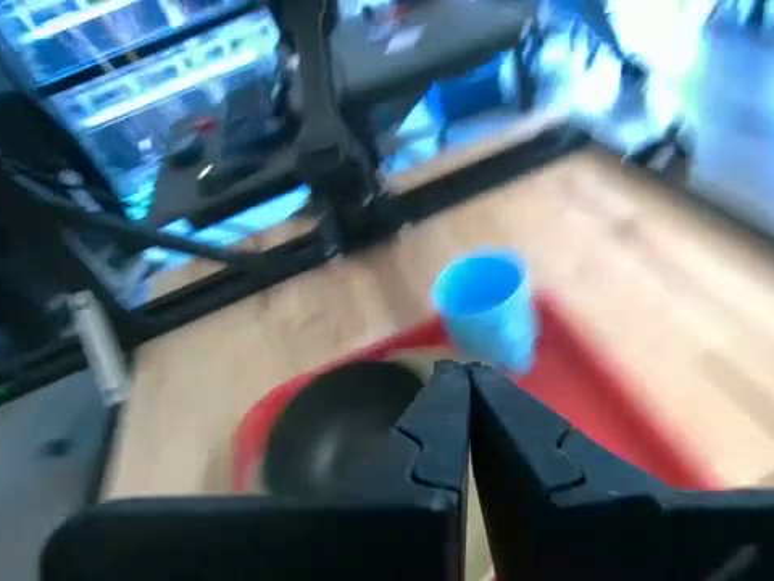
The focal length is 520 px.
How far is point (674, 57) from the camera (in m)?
2.984
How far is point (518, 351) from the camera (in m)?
0.480
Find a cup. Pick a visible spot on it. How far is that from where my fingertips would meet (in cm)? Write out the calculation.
Where the fingertips would meet: pixel (475, 380), depth ≈ 10.9 cm
Cup: pixel (481, 288), depth ≈ 52.1 cm
Forward = object depth - fingertip depth = 52.1 - 10.9 = 41.2 cm
Right of the fingertips ≈ 4.6 cm
Down from the fingertips ≈ -2.1 cm
Straight-line distance = sqrt(forward^2 + right^2 + down^2) = sqrt(41.2^2 + 4.6^2 + (-2.1)^2) = 41.5 cm
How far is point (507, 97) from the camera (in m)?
2.924
